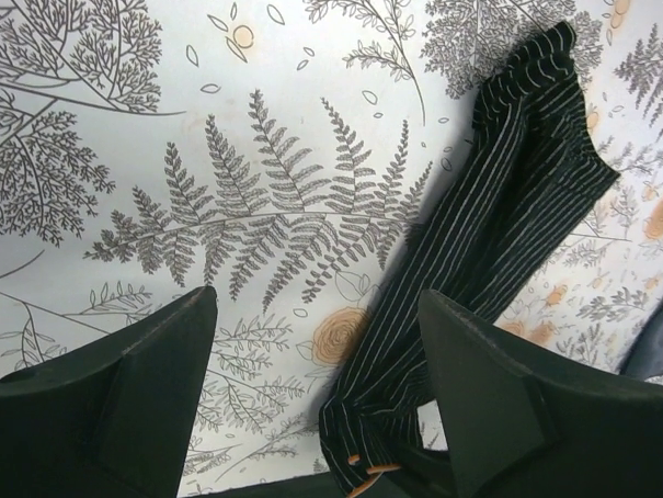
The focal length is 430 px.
| nearer item, the underwear @ <493, 233> vs the point at <170, 121> | the point at <170, 121> |
| Euclidean the underwear @ <493, 233>–the point at <399, 273> | 2.1 in |
| the point at <202, 368> distance from viewpoint | 5.3 in |
| true distance the point at <170, 121> to the point at <265, 400> | 6.2 in |
| more distant of the point at <498, 393> / the point at <399, 273> | the point at <399, 273> |
| the point at <202, 368> to the point at <567, 403> straight line | 4.2 in |
| camera-to-point at <567, 403> distance | 2.4 in |
